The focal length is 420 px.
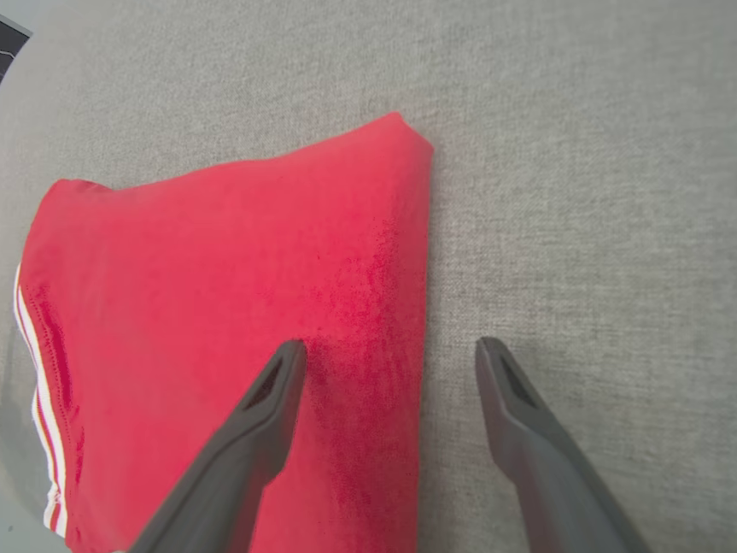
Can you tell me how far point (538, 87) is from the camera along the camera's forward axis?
118mm

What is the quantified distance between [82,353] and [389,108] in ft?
0.560

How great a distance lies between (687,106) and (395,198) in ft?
0.243

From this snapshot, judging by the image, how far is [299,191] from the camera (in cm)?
13.8

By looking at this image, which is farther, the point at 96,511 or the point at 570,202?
the point at 96,511

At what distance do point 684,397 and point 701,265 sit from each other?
0.030 meters

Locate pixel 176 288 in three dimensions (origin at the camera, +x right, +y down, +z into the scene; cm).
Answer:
(-7.1, 0.5, 15.8)

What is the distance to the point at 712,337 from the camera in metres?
0.087

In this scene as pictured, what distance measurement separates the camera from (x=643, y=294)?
0.095 metres

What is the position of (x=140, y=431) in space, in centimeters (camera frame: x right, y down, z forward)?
(-9.0, 6.1, 16.4)

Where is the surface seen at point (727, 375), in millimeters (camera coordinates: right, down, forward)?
(77, 21, 84)

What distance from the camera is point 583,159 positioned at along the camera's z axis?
108mm

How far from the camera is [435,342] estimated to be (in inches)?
4.80

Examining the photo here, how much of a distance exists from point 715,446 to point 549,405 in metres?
0.035

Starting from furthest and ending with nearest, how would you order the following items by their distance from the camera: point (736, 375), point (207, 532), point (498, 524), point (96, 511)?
1. point (96, 511)
2. point (498, 524)
3. point (736, 375)
4. point (207, 532)

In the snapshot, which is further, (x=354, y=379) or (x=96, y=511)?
(x=96, y=511)

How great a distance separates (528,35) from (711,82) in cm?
4.9

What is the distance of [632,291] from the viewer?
96 mm

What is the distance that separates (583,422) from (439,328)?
45 millimetres

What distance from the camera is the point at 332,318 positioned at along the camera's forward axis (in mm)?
124

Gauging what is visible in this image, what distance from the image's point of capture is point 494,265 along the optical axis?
116mm

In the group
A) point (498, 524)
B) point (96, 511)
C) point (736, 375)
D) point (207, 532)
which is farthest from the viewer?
point (96, 511)

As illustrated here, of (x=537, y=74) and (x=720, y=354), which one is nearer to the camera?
(x=720, y=354)
